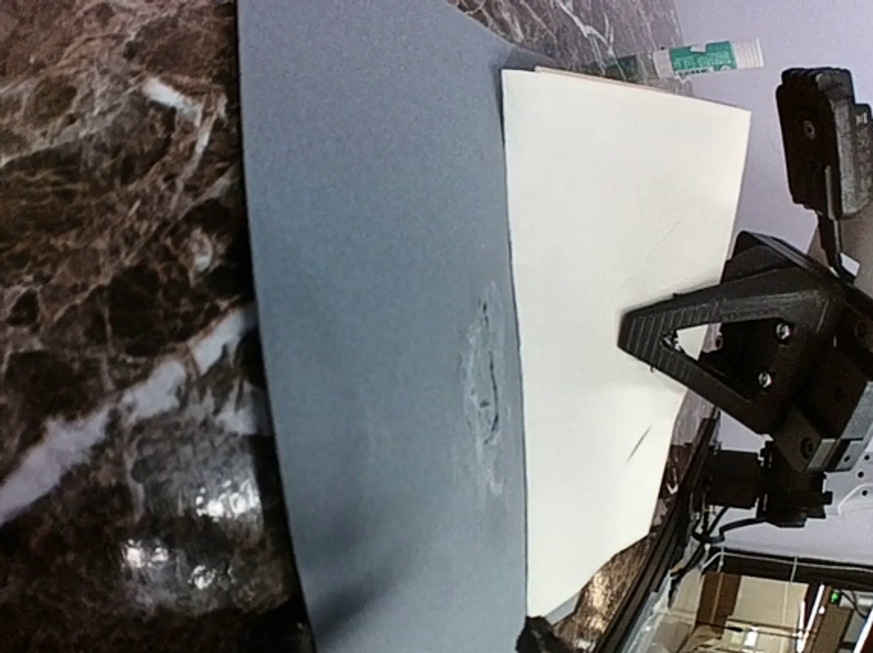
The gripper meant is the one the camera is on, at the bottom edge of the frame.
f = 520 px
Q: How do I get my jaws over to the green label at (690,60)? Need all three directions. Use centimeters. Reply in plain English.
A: Move 21.5 cm to the right, 17.6 cm up and 32.1 cm forward.
